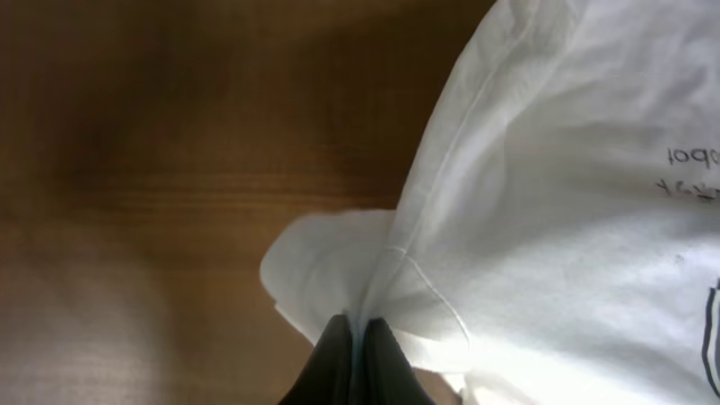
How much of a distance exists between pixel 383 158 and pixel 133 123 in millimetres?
267

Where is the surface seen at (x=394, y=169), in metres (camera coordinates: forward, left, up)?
(0.333, -0.034, 0.029)

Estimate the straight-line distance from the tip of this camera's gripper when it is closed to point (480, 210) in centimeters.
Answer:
24.2

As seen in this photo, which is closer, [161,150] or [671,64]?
[671,64]

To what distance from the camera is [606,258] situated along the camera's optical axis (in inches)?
11.11

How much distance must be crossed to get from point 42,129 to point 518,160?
496 mm

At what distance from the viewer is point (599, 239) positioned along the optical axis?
28.3 cm

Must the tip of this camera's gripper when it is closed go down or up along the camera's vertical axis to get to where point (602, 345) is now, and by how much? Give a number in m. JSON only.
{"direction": "down", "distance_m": 0.079}

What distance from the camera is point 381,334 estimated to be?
8.0cm

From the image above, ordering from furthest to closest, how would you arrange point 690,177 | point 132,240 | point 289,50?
point 132,240 > point 289,50 > point 690,177

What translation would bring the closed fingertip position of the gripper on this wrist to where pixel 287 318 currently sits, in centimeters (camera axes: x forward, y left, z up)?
(24.6, 6.5, -7.5)

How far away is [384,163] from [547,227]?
14.6 cm

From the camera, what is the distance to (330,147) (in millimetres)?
343

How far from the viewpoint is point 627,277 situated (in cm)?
28.1

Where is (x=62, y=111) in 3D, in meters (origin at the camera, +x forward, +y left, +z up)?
(0.396, 0.323, 0.098)

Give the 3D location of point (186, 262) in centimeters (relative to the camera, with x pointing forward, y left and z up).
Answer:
(36.7, 17.2, -6.2)

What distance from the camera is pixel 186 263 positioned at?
1.204 feet

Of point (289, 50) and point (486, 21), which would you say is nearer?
point (486, 21)

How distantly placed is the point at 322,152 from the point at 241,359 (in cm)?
21.6

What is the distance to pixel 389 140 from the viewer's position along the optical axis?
334 mm

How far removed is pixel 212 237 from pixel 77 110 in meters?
0.212

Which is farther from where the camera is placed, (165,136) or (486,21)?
(165,136)

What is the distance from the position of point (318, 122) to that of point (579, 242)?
0.804 ft

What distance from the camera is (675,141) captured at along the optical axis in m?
0.284

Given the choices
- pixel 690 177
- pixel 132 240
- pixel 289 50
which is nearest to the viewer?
pixel 690 177

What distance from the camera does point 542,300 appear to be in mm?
290

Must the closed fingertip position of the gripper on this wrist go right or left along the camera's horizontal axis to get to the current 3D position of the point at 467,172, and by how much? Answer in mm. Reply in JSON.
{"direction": "right", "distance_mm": 95}
